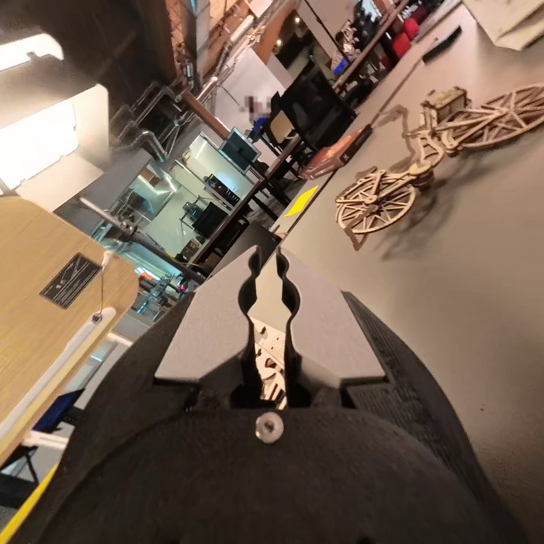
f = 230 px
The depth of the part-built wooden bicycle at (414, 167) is 8 inches.
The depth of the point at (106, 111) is 18 inches.
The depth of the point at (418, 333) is 5 inches.
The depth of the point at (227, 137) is 78 inches.
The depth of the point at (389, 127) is 16 inches.
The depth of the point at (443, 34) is 19 inches.
